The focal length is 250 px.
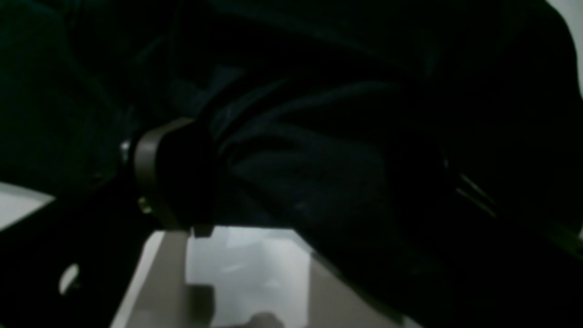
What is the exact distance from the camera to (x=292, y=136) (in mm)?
100

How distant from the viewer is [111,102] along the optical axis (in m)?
0.112

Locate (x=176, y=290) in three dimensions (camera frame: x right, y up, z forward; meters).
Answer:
(-0.053, -0.057, 0.113)

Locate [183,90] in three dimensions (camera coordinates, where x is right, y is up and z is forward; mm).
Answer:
(-48, 33, 110)

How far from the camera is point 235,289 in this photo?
11.3cm

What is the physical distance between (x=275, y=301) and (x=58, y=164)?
4.42 inches

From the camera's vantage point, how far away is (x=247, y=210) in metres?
0.099

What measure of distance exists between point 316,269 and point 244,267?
0.109 ft

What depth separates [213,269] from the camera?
11.5cm

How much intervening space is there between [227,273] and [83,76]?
11.3cm

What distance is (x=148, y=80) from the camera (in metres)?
0.113

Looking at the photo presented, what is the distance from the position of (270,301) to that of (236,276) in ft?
0.063

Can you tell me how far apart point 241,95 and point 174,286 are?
9.2cm

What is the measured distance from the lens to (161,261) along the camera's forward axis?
115 mm

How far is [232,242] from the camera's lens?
11.4cm

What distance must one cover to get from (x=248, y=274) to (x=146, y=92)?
9.5cm

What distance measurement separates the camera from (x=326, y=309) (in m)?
0.112

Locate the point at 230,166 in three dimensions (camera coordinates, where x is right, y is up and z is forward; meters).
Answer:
(-0.025, -0.001, 0.100)
